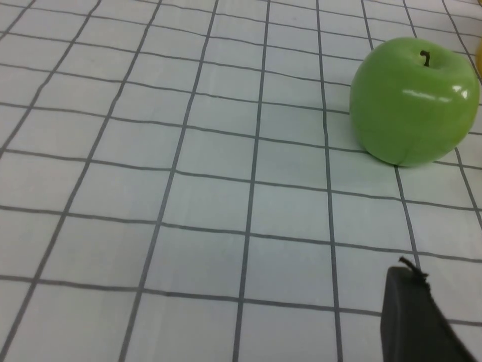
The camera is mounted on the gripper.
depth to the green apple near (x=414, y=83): 26.2 cm
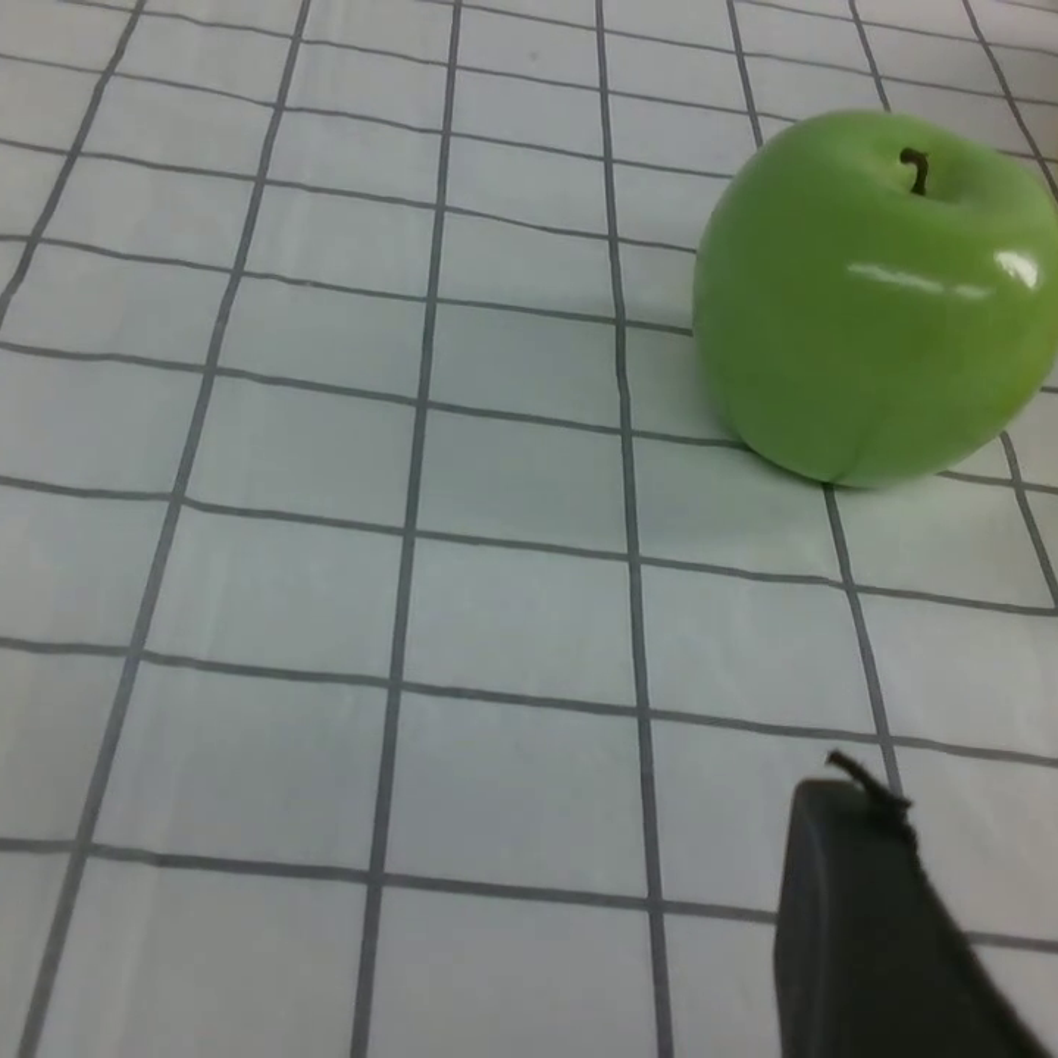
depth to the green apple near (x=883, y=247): 26.2 cm
